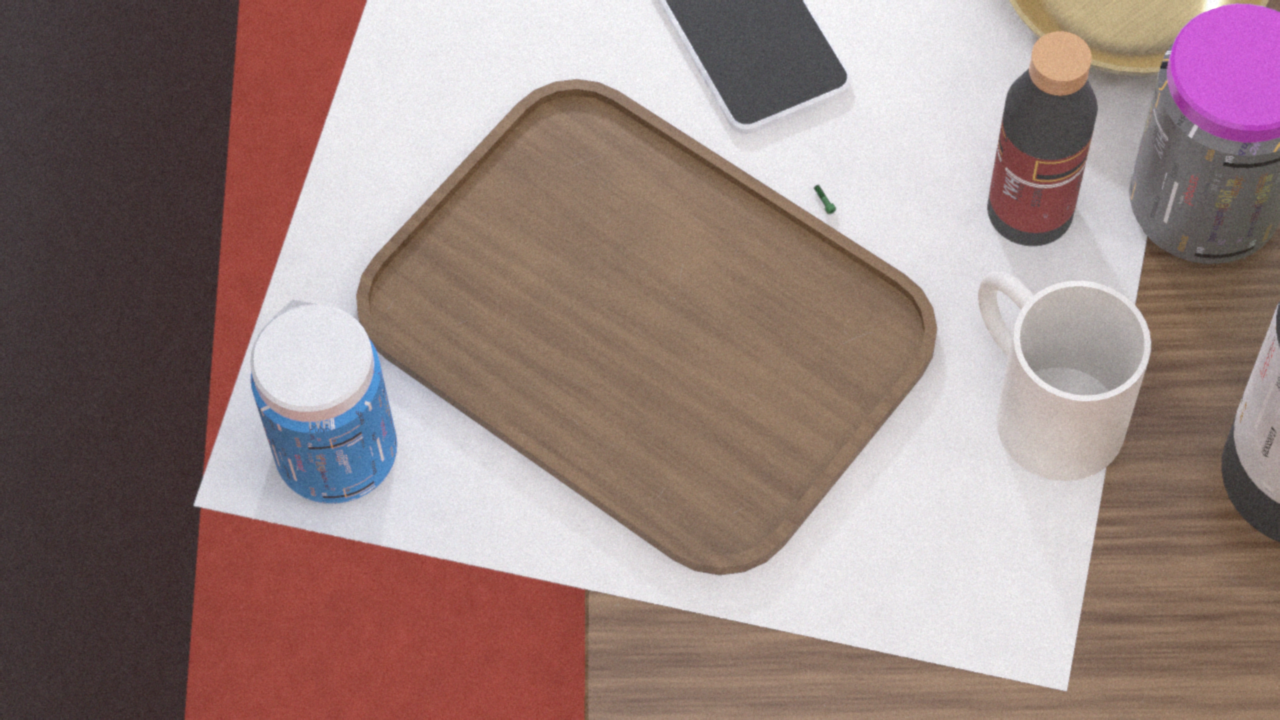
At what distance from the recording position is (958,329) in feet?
4.843

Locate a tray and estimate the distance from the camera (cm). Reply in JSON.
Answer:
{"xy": [648, 324], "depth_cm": 147.8}

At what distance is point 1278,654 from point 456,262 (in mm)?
483

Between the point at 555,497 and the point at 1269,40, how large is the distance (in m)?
0.436

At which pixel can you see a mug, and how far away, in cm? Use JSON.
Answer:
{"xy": [1071, 359], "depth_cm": 145.0}

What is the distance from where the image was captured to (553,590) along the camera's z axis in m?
2.262

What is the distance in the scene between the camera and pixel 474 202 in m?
1.516

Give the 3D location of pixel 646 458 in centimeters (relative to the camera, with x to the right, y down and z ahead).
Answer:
(0.3, 5.2, 144.1)

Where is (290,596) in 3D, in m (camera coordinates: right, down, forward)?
(-0.289, 0.196, 2.264)

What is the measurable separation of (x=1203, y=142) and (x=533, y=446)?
0.379m

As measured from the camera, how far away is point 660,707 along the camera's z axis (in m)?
1.380

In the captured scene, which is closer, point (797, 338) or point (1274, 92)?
point (1274, 92)

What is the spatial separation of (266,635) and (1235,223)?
1.057 m

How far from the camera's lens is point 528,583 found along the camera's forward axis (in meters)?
2.265

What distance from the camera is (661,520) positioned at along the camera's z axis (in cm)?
142.4

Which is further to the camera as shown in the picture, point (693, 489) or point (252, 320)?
point (252, 320)

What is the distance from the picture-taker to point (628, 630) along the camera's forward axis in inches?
55.11

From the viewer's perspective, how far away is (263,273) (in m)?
2.408

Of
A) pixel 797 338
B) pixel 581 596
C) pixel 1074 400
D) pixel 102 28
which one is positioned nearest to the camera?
pixel 1074 400
